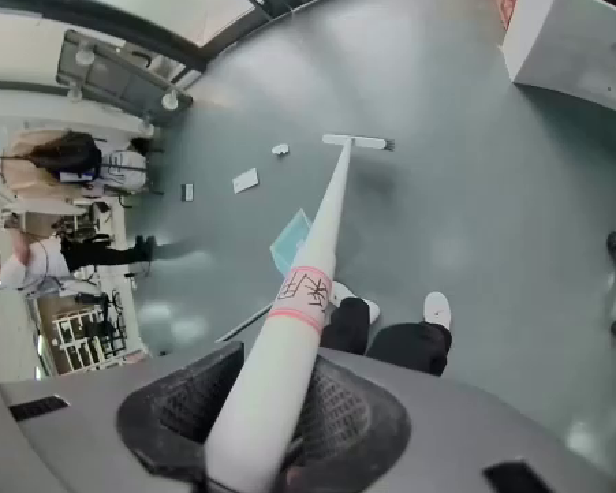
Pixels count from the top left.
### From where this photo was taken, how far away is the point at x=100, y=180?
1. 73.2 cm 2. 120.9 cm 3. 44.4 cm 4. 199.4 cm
2. 120.9 cm

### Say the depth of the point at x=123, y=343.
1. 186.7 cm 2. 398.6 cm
2. 398.6 cm

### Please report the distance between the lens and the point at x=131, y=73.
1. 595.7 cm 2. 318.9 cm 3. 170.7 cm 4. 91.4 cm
4. 91.4 cm

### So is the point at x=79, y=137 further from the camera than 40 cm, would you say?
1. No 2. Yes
2. Yes

